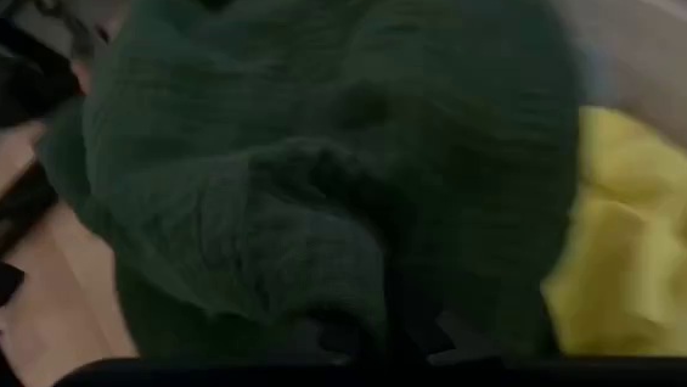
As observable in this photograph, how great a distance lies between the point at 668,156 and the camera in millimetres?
211

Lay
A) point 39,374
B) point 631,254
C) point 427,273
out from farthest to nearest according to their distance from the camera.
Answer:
1. point 39,374
2. point 631,254
3. point 427,273

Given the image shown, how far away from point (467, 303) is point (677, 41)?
0.651ft

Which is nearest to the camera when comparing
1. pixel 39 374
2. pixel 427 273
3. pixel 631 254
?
pixel 427 273

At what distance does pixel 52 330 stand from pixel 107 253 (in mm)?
130

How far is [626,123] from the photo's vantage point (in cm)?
22.2

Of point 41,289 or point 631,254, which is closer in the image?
point 631,254

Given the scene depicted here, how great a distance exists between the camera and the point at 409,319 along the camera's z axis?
69 mm

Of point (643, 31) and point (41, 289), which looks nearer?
point (643, 31)

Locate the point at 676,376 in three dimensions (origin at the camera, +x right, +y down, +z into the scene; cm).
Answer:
(2.9, 1.6, 3.5)

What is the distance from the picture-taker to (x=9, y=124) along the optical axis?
42.9 centimetres

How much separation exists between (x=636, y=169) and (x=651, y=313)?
0.07m

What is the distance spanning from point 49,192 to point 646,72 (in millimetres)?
687

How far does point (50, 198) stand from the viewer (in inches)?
21.99

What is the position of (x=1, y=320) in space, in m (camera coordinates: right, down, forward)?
(-0.497, 0.185, 0.543)

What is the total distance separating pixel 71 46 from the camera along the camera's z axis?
56.2 centimetres

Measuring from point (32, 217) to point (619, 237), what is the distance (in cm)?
70.0

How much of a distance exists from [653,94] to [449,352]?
0.829 ft

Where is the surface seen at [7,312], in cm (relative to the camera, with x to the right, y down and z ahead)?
(-48.8, 17.2, 54.3)

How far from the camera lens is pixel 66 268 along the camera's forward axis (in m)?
0.53

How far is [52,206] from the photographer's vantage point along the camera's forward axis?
1.855 ft

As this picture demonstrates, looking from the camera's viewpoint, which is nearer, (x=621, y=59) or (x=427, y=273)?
(x=427, y=273)

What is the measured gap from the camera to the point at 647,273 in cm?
19.0
